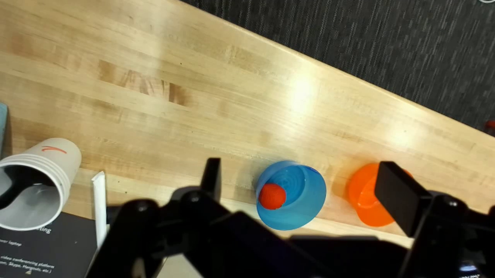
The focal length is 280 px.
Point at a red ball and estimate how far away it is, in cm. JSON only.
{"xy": [272, 193], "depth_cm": 44.9}
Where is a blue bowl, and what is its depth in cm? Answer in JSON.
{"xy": [296, 177], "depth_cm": 49.5}
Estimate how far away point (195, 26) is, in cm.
38.2
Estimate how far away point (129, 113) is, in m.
0.397
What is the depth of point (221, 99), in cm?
42.2
